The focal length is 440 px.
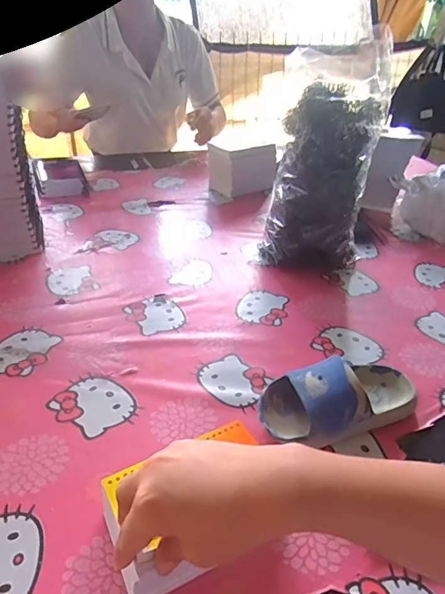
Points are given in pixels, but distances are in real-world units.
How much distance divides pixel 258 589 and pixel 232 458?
5.63 inches

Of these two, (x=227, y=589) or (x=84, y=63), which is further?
(x=84, y=63)

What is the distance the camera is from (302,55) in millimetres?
1714

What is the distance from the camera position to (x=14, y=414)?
45.1 cm

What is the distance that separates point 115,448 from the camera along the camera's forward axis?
42.4cm

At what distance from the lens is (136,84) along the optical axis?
1.225 meters

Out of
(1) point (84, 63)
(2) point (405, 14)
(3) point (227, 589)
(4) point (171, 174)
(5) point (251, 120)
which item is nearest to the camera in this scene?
(3) point (227, 589)

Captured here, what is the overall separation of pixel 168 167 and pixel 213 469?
965 millimetres

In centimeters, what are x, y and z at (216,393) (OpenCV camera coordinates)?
(-0.7, 10.7, 48.9)

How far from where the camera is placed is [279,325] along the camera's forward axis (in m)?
0.600

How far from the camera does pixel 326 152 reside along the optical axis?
619 millimetres

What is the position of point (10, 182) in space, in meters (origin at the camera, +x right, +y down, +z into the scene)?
(-0.318, -0.171, 0.658)

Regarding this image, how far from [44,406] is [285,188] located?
0.458 m

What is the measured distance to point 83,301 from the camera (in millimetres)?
619

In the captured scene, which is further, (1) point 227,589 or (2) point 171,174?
(2) point 171,174

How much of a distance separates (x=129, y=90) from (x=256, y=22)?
0.807 m

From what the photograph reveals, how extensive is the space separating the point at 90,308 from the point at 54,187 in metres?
0.431

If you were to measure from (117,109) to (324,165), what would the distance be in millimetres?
863

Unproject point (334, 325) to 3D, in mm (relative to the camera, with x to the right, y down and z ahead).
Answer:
(155, 40, 606)

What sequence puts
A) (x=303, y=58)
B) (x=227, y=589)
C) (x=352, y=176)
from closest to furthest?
(x=227, y=589) < (x=352, y=176) < (x=303, y=58)

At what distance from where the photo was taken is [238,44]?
173.6cm

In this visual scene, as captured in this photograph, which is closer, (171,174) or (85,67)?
(171,174)

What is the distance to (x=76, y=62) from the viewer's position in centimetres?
119.3
